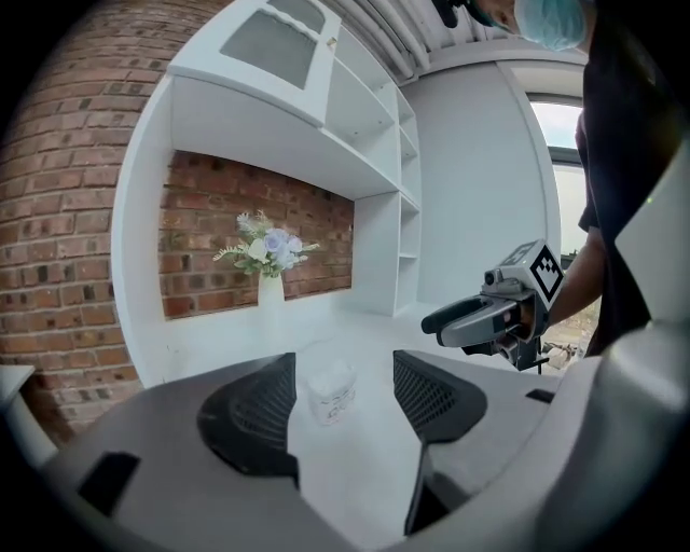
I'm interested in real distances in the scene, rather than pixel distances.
* **pixel (386, 264) → pixel (374, 383) length:** 46.0 centimeters
* **depth at pixel (410, 302):** 84.2 centimeters
* **pixel (230, 340) → pixel (410, 302) length:** 81.6 centimeters
* **sensor-to-pixel (427, 149) distance:** 73.6 centimeters
* **depth to pixel (230, 340):** 38.8 centimeters
